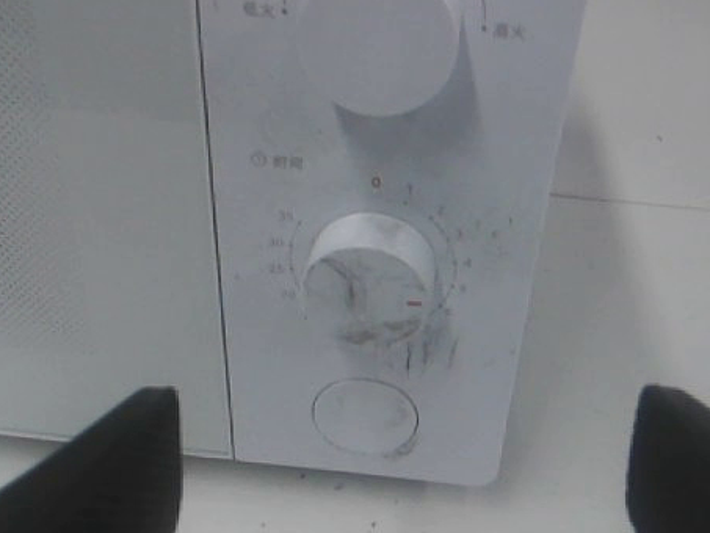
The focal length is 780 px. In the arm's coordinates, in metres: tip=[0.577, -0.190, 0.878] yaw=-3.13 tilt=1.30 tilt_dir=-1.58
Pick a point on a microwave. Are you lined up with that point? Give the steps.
Microwave: pixel (232, 137)
Where the gripper would land if lowered vertically: below the image
Offset right in the image ≈ -0.045 m
Offset up in the image ≈ 0.108 m
Image right, in the arm's axes = (cos(yaw), sin(yaw)) = (cos(-3.13), sin(-3.13)) = (-1.000, -0.012)
Image up, in the arm's axes = (-sin(yaw), cos(yaw)) = (0.012, -1.000)
Move = offset right × image right + offset up × image up = -0.045 × (-1.000, -0.012) + 0.108 × (0.012, -1.000) = (0.046, -0.107) m
Target = tip + move = (0.577, -0.190) + (0.046, -0.107) = (0.623, -0.297) m
Length of the move = √(0.046² + (-0.107)²) = 0.116 m
Lined up (within 0.02 m)? 0.116 ≥ 0.02, so no
